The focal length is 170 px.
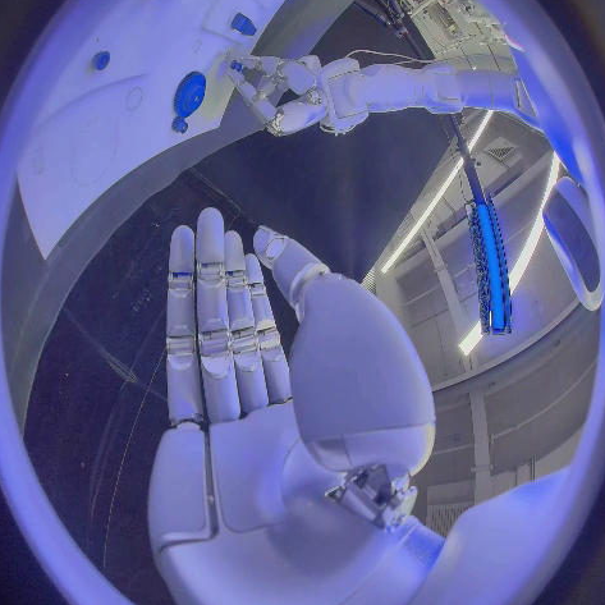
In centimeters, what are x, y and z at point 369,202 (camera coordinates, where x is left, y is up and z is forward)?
(-41.5, 49.5, 96.5)

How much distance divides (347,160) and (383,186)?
0.927ft

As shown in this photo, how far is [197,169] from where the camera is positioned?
716mm

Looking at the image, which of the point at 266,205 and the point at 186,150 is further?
the point at 266,205

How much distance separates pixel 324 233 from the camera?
103.6 centimetres

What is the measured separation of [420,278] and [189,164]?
2.995 metres

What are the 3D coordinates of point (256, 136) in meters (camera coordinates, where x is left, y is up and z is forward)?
(0.221, 0.649, 0.676)

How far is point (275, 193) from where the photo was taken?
86.2 centimetres

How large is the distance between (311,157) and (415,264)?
8.230 ft

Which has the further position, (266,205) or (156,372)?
(266,205)

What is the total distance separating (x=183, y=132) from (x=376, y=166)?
1.006 m

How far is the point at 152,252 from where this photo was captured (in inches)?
22.62

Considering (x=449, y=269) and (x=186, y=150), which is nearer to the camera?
(x=186, y=150)

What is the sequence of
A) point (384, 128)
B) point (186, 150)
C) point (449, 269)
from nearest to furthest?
point (186, 150) < point (384, 128) < point (449, 269)

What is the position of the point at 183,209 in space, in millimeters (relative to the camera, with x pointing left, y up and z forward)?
(593, 374, 695)

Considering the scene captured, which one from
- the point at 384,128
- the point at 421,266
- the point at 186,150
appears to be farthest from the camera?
the point at 421,266

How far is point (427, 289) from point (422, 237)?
0.643 meters

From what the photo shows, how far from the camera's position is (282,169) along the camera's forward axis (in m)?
0.792

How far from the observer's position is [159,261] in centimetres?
59.3

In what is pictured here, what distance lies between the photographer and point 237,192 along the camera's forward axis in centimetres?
82.0

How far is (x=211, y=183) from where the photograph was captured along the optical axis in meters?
0.776

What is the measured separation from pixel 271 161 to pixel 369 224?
67.8 cm

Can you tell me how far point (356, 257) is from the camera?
3.855ft
